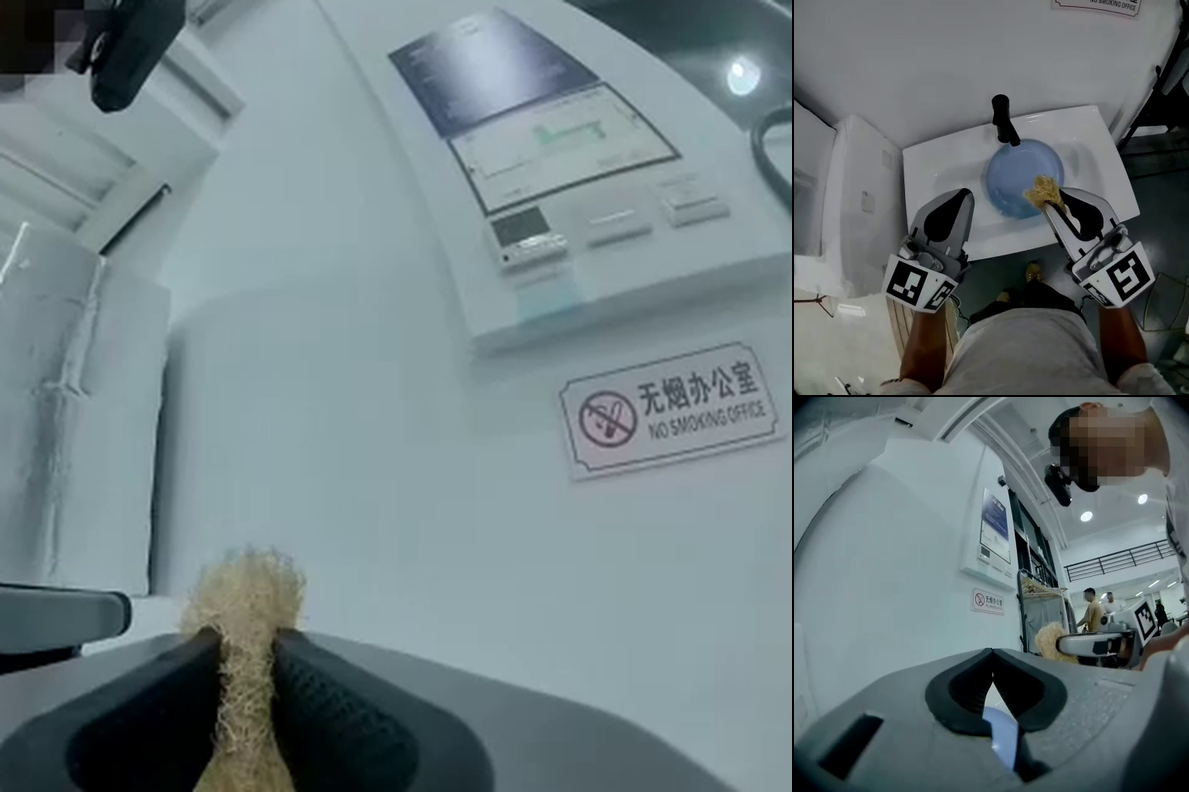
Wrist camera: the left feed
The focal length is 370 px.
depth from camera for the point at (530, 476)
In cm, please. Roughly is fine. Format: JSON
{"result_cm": 44}

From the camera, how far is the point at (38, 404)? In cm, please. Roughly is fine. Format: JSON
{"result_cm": 39}

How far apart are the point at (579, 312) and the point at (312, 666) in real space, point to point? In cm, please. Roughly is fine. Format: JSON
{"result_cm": 48}

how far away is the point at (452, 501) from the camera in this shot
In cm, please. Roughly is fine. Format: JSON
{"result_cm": 46}

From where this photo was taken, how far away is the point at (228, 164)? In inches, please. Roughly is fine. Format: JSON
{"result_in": 40}

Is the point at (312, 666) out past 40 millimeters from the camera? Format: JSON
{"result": true}

